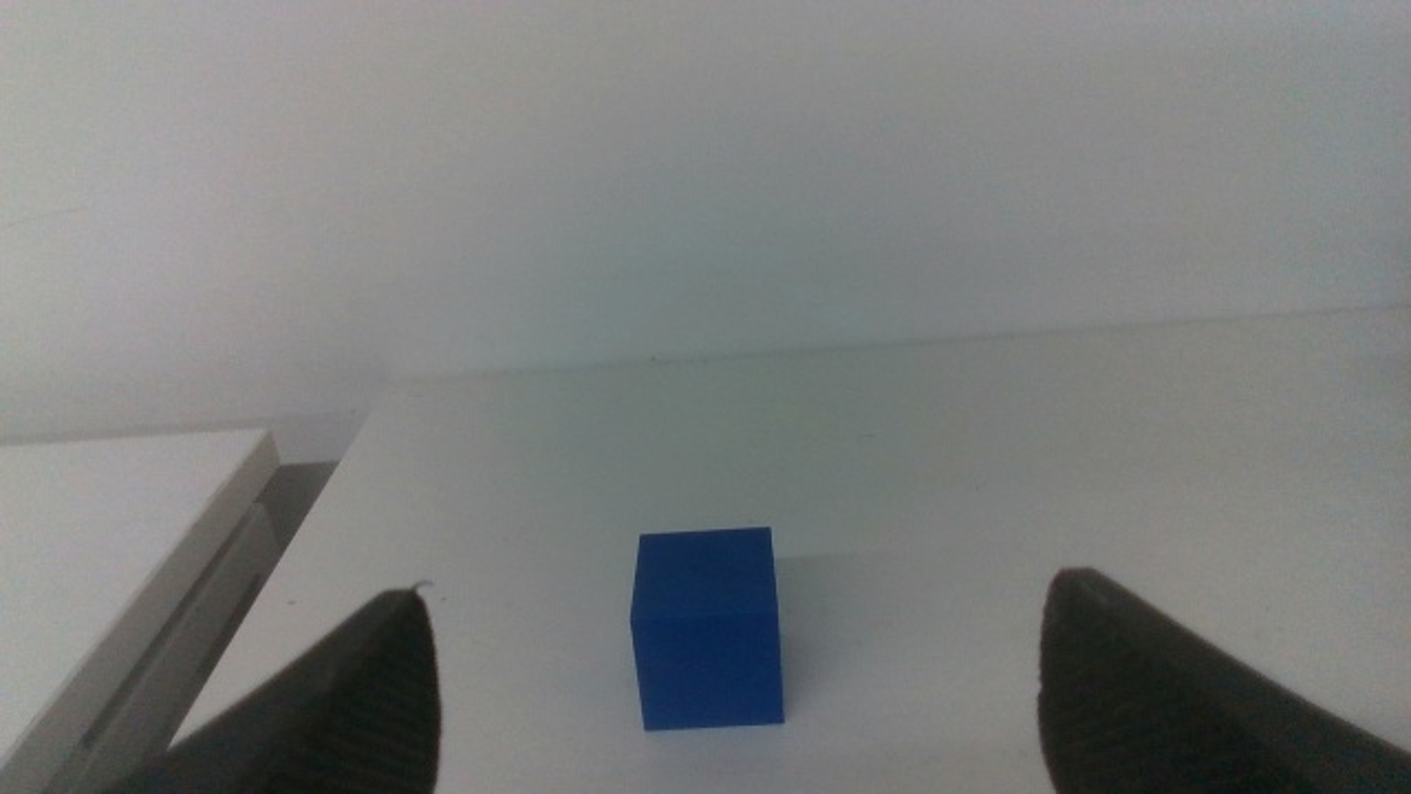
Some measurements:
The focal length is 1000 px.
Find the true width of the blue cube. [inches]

1.9 in

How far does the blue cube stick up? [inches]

2.0 in

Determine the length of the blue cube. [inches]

2.7 in

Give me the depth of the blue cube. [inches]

13.4 in

